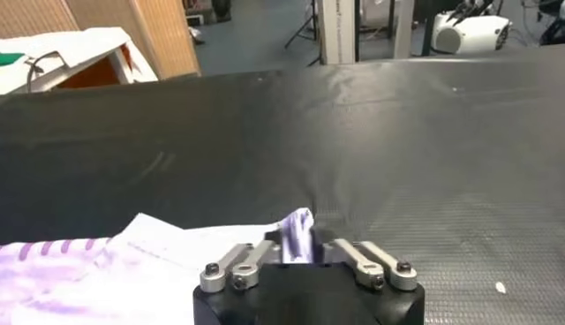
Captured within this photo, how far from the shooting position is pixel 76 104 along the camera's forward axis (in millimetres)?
514

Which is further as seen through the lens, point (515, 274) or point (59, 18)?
point (59, 18)

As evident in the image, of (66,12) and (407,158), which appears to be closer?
(407,158)

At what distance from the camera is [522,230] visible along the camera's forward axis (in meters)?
0.21

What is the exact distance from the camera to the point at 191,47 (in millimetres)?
2530

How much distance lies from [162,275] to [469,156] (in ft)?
0.98

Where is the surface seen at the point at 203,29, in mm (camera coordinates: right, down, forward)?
(-1213, -2068, 4331)

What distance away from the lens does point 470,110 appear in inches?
13.23

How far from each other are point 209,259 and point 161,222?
5.5 centimetres

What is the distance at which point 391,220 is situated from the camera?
0.23 metres

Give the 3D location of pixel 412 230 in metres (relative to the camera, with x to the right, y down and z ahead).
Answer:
(0.099, 0.048, 0.223)

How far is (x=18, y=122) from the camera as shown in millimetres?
487

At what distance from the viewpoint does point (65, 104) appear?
0.52 metres

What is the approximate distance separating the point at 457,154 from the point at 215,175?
0.801ft

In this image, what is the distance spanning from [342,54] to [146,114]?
0.92 metres

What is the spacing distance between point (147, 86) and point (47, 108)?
18.3 cm

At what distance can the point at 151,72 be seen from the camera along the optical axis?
3.925 ft

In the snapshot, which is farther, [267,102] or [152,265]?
[267,102]

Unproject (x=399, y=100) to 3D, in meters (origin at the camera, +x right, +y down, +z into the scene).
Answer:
(0.149, -0.087, 0.375)

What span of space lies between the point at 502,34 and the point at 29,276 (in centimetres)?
302.0

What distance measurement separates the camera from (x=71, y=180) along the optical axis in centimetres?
33.5

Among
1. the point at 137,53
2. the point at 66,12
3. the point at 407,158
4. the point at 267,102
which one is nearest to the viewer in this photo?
the point at 407,158

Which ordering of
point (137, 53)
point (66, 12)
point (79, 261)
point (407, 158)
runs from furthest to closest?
1. point (66, 12)
2. point (137, 53)
3. point (407, 158)
4. point (79, 261)
